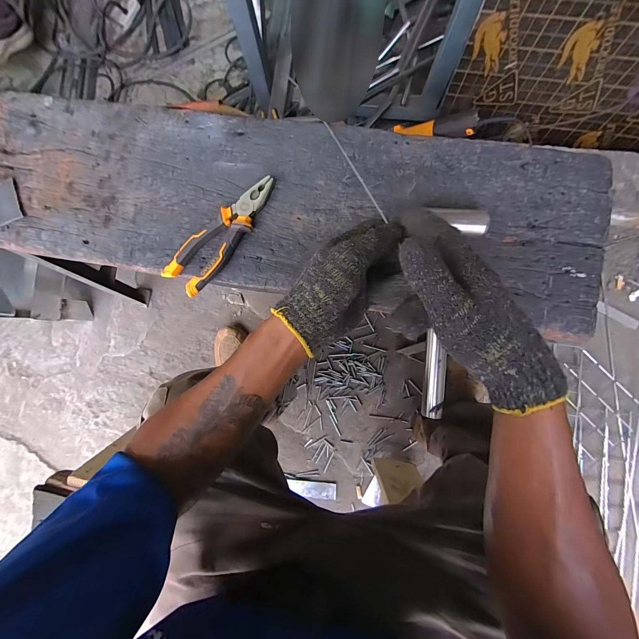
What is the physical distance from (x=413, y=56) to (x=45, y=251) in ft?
3.483

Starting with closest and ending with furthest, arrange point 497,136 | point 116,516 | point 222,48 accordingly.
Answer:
point 116,516 < point 497,136 < point 222,48

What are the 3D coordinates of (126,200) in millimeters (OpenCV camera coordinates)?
(-288, -178, 425)

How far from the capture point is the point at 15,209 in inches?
16.80

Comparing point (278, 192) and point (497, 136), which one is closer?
point (278, 192)

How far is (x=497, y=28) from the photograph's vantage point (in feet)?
1.827

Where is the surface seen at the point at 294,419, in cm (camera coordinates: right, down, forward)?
(-7.0, 26.4, 79.4)

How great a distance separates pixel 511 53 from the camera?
592 mm

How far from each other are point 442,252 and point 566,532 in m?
0.224

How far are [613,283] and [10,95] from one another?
129.7 centimetres

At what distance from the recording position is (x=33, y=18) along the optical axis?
1.178m

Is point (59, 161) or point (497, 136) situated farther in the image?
point (497, 136)

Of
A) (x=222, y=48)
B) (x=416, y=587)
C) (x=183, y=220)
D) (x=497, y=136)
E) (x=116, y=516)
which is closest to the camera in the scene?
(x=116, y=516)

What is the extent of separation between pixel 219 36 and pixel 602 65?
4.231 ft

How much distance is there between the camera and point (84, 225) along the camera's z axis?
16.64 inches

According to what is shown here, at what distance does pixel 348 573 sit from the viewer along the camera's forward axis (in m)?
0.352

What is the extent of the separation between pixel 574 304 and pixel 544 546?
291 mm

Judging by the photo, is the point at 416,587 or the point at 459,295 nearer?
the point at 459,295

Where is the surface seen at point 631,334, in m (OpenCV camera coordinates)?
(0.776, 0.036, 0.759)

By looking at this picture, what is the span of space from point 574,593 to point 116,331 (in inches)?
38.93

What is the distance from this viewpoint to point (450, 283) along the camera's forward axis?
0.718 feet

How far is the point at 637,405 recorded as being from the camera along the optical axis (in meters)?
0.727

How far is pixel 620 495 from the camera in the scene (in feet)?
2.430
